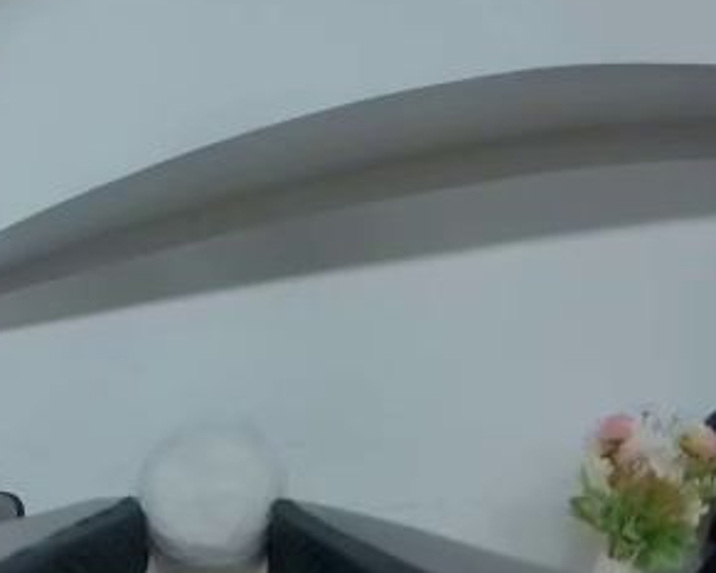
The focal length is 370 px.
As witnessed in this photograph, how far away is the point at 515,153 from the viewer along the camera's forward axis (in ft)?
2.028

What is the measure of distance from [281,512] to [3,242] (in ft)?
2.683

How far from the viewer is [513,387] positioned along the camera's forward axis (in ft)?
1.796

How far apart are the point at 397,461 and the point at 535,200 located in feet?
1.444

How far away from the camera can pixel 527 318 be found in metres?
0.566

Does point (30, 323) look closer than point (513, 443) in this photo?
No

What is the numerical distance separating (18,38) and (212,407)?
1085 millimetres

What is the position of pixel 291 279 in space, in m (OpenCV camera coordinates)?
(-0.104, -0.013, 0.599)

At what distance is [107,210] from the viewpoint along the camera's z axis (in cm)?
54.4

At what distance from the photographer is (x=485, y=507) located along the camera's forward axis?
0.513 m

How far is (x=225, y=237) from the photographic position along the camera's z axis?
0.623 meters

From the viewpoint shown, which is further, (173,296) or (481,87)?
(173,296)

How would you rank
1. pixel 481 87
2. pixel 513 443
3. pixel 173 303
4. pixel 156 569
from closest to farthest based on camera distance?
pixel 156 569 < pixel 481 87 < pixel 513 443 < pixel 173 303

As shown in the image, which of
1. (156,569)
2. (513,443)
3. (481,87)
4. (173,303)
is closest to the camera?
(156,569)

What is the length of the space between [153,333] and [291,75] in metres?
0.484

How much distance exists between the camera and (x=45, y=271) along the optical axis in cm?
64.1

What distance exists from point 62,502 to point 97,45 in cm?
97.1

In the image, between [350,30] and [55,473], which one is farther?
[55,473]

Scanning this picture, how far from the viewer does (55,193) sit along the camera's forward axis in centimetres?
47.7

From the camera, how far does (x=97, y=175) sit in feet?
1.555

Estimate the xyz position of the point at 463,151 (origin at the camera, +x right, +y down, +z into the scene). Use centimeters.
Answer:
(17.7, -21.5, 62.3)

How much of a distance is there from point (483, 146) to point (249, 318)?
18.58 inches

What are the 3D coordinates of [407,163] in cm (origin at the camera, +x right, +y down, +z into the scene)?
(8.5, -19.8, 62.6)
